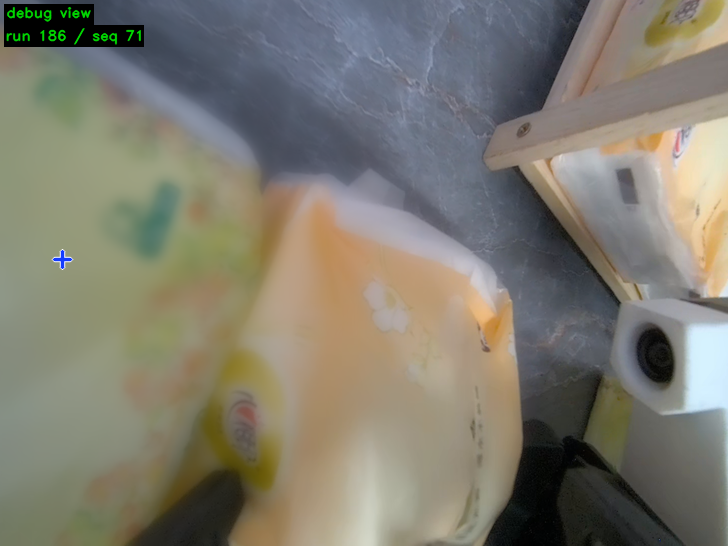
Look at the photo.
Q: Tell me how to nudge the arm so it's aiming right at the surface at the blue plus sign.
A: left: 2.4 inches / up: 2.6 inches
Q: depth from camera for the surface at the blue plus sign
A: 2.4 inches
